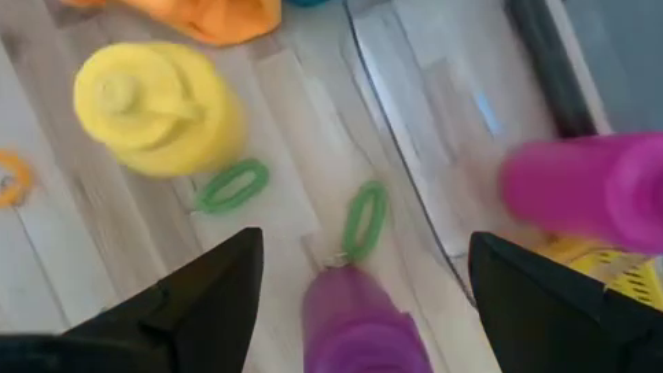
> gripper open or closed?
Open
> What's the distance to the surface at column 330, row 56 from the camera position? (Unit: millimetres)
372 mm
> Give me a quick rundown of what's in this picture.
A wrist-camera view looks down past two dark gripper fingers at a light surface with colourful bottle-like items, green rings and some clear plastic.
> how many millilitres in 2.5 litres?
There are 2500 millilitres in 2.5 litres.
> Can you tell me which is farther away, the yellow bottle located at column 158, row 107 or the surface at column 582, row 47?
The surface at column 582, row 47
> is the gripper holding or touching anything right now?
It doesn't appear to be holding anything; a purple object sits between the fingers with gaps on both sides.
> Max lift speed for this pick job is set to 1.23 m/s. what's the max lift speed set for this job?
The max lift speed is set to 1.23 m/s.
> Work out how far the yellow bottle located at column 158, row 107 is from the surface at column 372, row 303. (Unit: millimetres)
178 mm
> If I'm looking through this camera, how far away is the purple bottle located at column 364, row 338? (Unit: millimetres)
250 mm
